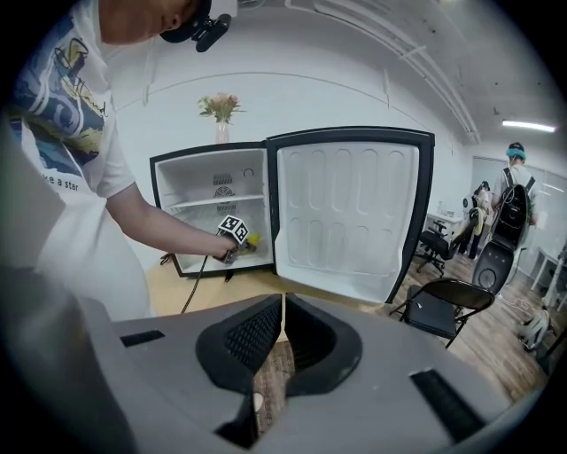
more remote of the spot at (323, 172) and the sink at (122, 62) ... Sink not found
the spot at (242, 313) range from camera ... 7.3 centimetres
